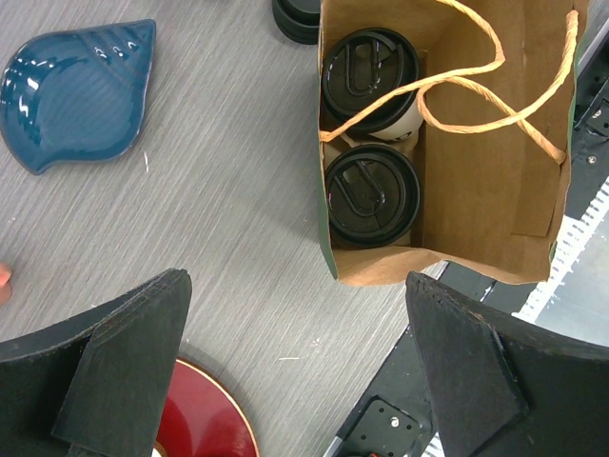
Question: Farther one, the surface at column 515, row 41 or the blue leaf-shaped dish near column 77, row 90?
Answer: The blue leaf-shaped dish near column 77, row 90

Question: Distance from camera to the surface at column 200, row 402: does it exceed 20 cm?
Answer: Yes

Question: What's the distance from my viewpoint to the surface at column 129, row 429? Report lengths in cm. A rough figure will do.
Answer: Approx. 10 cm

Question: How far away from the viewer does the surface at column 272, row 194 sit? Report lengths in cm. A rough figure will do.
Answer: Approx. 45 cm

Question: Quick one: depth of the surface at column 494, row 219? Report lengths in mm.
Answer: Approx. 257 mm

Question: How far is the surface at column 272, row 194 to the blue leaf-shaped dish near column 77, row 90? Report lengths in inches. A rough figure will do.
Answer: Approx. 10 in

